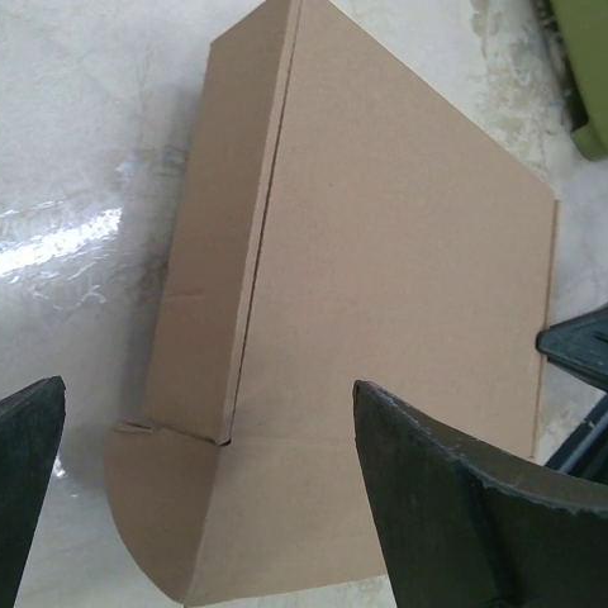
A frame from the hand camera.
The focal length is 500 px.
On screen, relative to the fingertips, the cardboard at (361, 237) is higher.
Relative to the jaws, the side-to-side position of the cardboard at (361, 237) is 6.3 cm right.
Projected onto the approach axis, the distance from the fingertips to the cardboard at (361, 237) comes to 8.1 cm.
